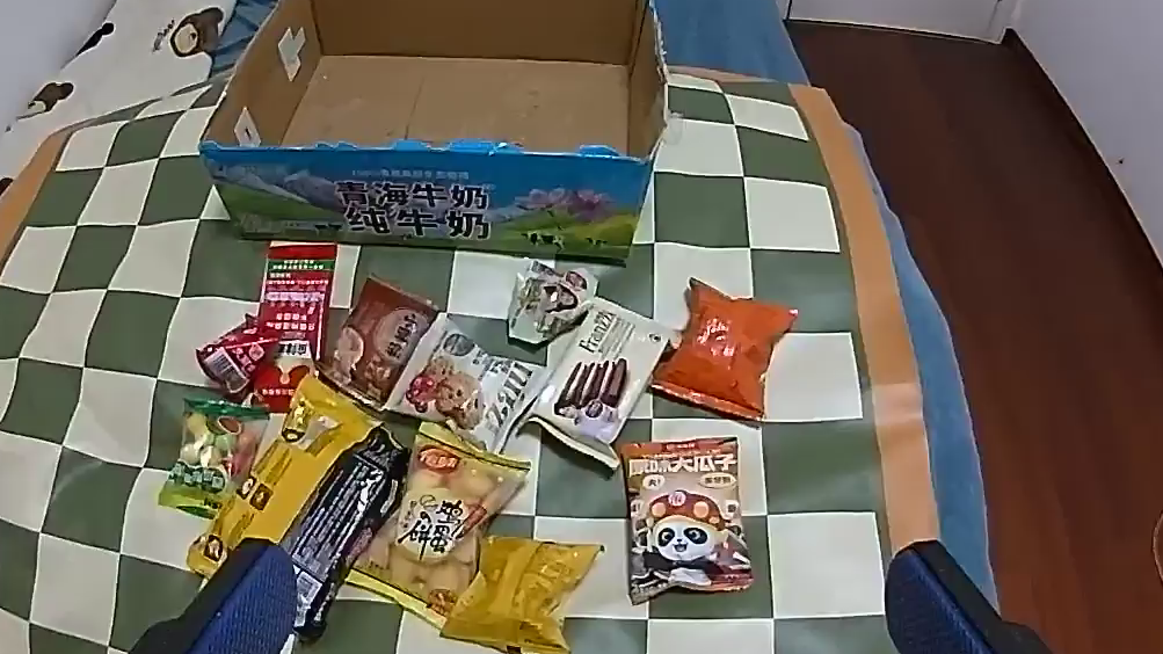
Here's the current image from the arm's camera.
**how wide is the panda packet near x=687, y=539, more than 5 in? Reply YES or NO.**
NO

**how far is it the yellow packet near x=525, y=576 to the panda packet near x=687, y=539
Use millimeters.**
The distance is about 106 mm.

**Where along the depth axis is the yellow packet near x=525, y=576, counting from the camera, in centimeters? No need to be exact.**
Somewhere near 42 cm.

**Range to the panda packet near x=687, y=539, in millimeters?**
I'd estimate 447 mm.

